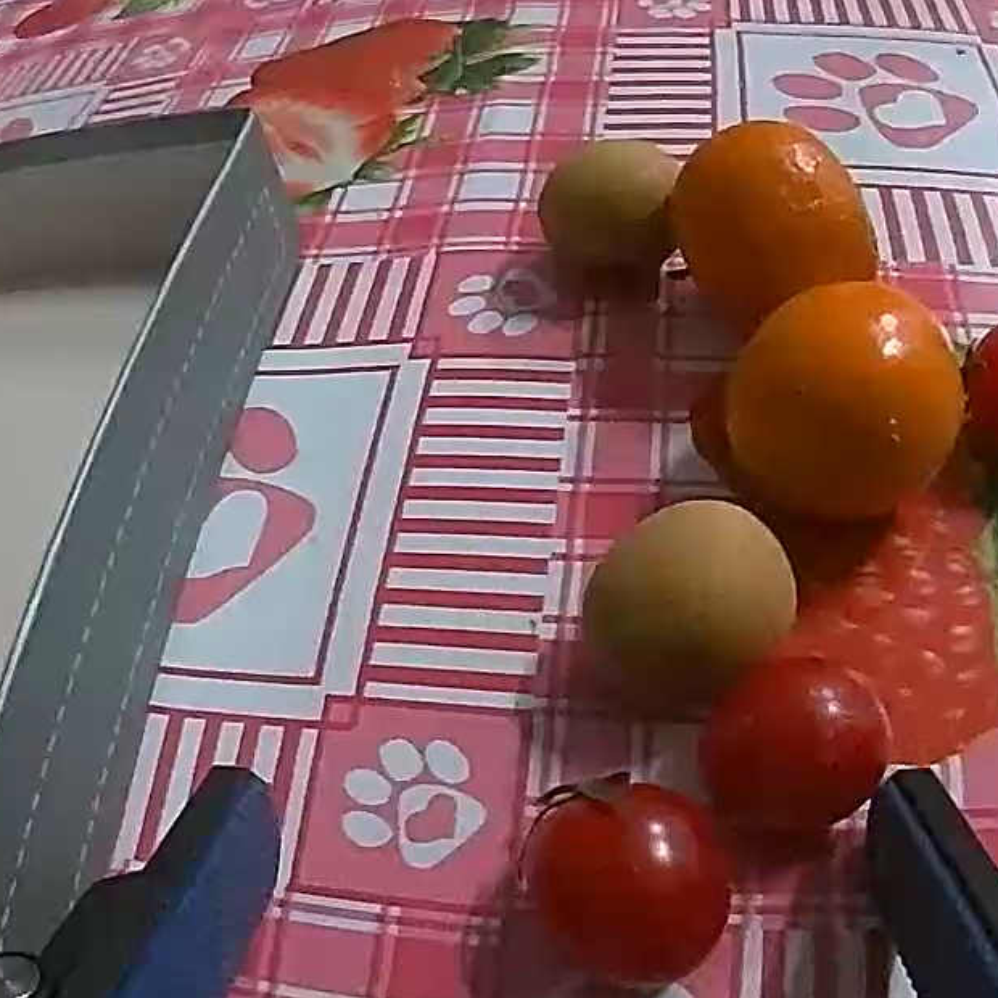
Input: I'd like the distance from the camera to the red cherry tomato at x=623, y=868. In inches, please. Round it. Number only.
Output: 4
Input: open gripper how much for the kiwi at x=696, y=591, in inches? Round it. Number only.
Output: 1
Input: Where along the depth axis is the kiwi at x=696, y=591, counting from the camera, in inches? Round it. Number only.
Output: 5
